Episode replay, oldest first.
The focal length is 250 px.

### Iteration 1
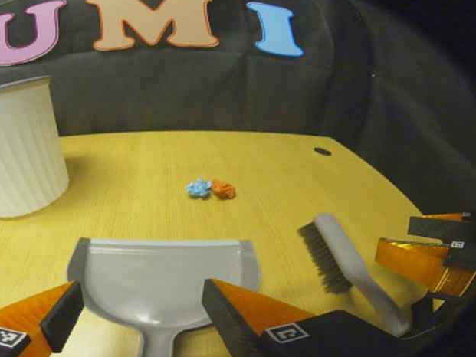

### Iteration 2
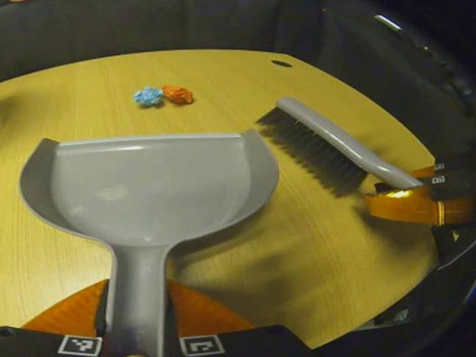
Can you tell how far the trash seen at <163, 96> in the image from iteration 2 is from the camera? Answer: Close to 31.7 centimetres.
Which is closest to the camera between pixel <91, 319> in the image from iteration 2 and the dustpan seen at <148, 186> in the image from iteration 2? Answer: Going with pixel <91, 319> in the image from iteration 2.
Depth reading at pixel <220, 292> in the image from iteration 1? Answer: Pixel <220, 292> in the image from iteration 1 sits about 12.4 centimetres away.
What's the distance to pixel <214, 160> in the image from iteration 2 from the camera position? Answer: Estimated at 22.5 centimetres.
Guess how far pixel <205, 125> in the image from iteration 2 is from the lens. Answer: It's 28.9 centimetres away.
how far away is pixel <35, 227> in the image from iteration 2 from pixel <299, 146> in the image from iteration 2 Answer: Roughly 28.2 centimetres in a straight line.
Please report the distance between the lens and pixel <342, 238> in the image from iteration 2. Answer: Pixel <342, 238> in the image from iteration 2 sits about 21.3 centimetres away.
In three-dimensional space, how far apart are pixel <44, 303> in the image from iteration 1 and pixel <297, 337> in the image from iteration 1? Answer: I get 11.7 centimetres.
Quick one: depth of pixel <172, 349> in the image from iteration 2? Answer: Maybe 6.4 centimetres.
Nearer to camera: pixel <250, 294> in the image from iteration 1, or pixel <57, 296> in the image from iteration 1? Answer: Pixel <57, 296> in the image from iteration 1, by the look of it.
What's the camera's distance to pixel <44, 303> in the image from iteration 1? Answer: Somewhere near 7.6 centimetres.
